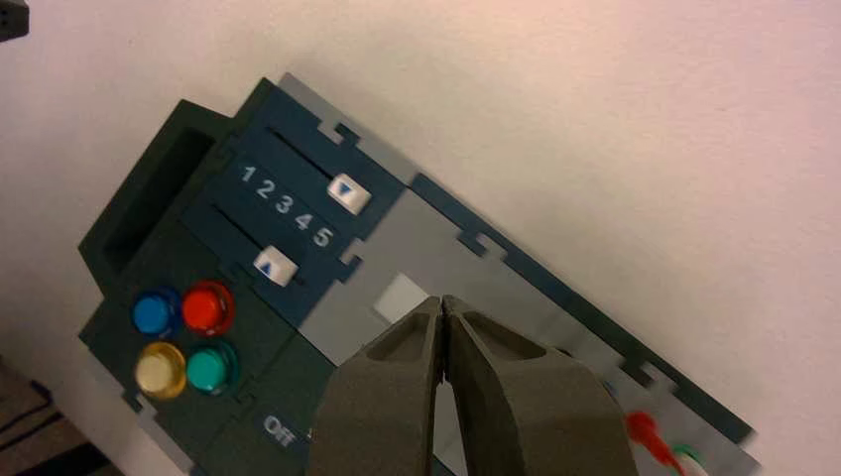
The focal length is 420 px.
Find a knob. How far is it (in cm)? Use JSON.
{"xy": [349, 192], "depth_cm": 21.5}
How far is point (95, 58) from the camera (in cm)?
37.5
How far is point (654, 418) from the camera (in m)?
0.197
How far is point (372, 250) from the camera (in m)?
0.227
